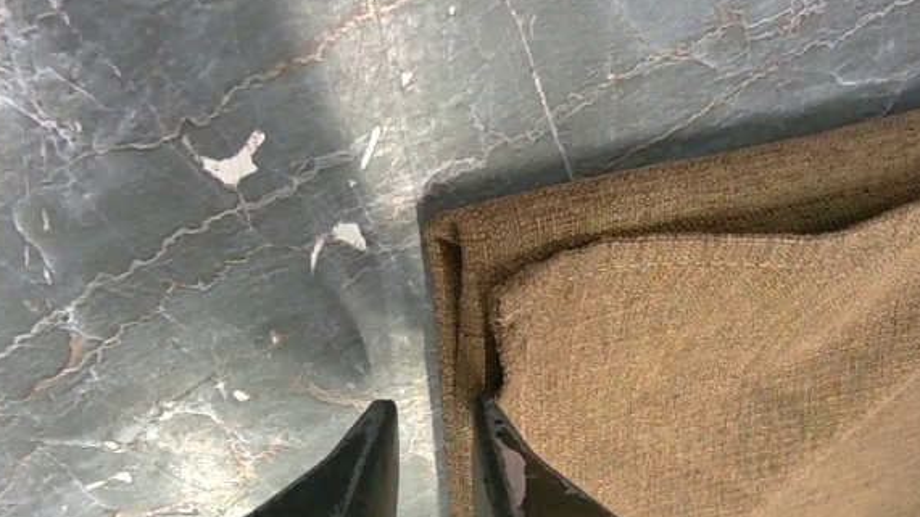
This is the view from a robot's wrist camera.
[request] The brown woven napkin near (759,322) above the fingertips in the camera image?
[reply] Yes
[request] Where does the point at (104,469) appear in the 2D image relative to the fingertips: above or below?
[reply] Below
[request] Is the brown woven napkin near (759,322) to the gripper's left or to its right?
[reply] Right!
